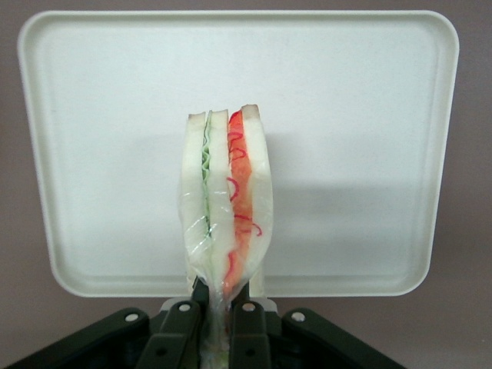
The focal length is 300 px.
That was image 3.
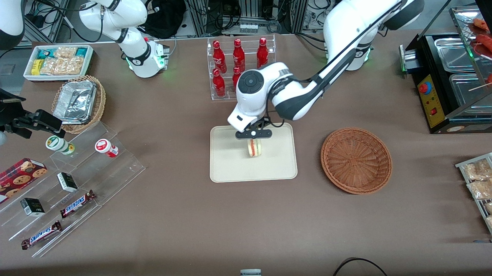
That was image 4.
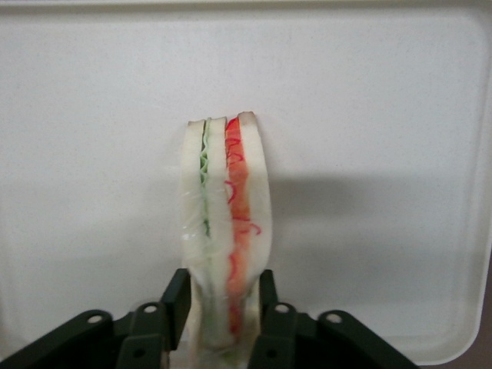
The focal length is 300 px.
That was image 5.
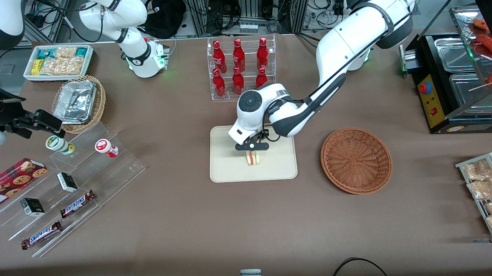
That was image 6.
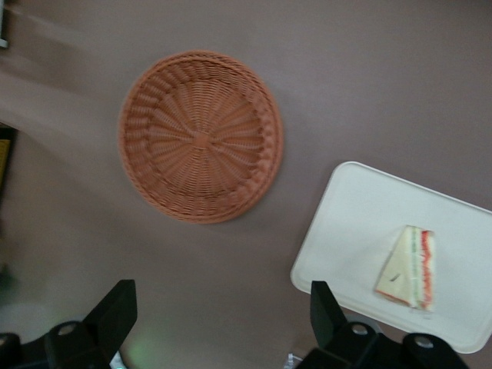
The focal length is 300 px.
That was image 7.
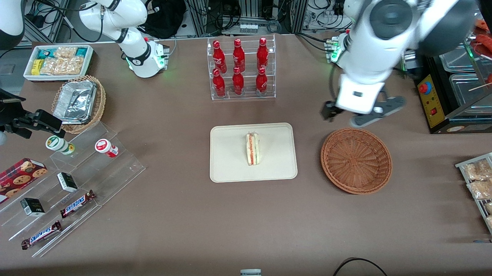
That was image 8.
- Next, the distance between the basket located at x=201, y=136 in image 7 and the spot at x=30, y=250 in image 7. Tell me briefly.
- ~46.8 cm
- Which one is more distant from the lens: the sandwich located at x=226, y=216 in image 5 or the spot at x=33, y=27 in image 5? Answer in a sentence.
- My answer is the spot at x=33, y=27 in image 5.
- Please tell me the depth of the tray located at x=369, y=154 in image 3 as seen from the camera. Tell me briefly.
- 28.3 cm or so.
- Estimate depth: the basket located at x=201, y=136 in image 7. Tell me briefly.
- 54.9 cm from the camera.
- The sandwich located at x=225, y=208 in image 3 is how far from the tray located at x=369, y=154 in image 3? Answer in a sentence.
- My estimate is 19.1 cm.
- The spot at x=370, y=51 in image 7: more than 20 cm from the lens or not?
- yes
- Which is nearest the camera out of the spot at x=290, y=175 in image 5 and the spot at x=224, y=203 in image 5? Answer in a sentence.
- That's the spot at x=224, y=203 in image 5.
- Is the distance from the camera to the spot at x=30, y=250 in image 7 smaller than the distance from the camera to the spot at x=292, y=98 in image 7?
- no
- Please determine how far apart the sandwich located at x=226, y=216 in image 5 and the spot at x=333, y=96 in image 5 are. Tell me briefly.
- About 11.5 cm, straight-line.
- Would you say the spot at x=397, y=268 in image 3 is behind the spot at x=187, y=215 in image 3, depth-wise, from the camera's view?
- yes
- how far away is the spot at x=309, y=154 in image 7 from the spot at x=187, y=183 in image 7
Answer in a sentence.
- I get 23.3 cm.
